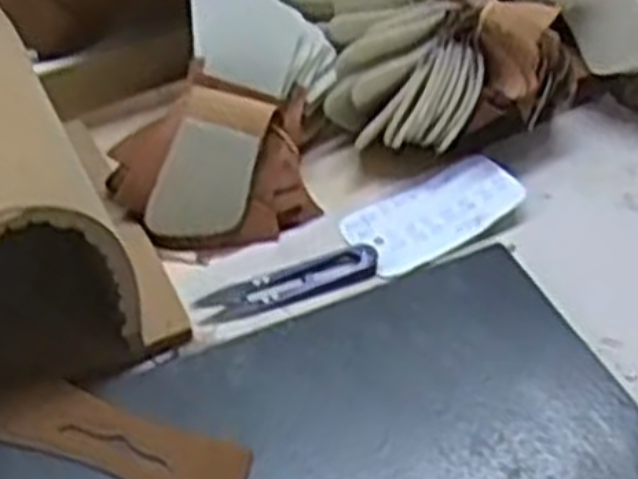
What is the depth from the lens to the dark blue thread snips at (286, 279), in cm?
57.5
